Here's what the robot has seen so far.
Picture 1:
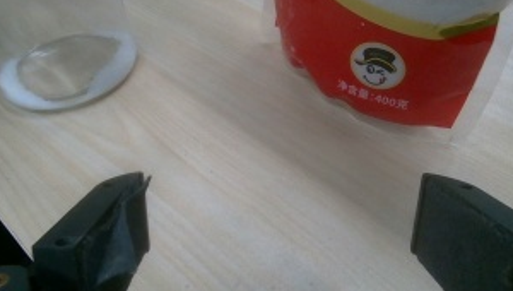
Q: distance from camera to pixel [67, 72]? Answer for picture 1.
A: 19.3 cm
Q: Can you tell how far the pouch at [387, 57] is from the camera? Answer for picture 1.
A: 14.7 cm
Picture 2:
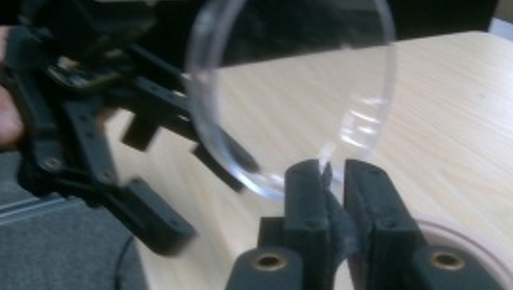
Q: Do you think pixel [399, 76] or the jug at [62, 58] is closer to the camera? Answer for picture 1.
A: pixel [399, 76]
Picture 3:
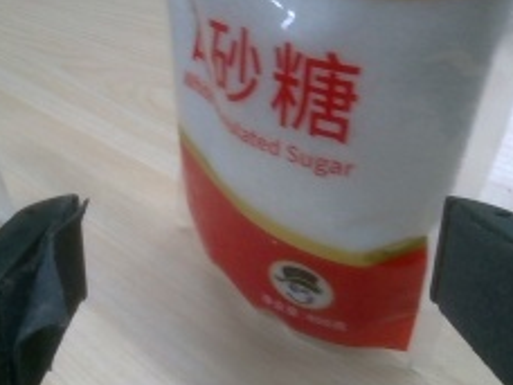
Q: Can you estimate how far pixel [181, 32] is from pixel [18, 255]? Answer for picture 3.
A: 11.1 cm
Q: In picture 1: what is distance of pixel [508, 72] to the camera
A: 20.7 cm
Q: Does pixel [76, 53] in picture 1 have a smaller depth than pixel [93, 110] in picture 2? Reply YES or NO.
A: YES
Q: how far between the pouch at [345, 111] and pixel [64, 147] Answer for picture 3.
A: 22.4 cm
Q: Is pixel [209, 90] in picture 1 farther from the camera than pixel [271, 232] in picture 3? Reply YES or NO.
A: YES
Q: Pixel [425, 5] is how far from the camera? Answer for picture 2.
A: 117.8 cm
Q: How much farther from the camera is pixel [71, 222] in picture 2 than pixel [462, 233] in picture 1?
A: 110.1 cm
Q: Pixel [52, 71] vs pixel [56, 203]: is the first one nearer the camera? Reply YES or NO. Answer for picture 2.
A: YES
